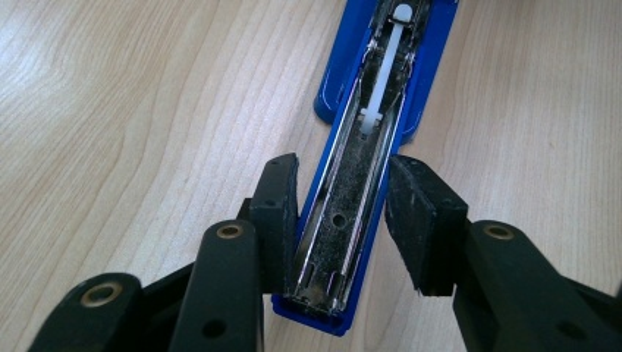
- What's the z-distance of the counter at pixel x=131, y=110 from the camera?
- 146 mm
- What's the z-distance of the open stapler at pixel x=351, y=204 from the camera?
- 96 mm
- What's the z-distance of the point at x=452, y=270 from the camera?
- 75 mm
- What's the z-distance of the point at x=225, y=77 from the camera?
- 155 mm
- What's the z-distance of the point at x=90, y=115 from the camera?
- 144 mm
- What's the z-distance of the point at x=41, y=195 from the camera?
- 132 mm
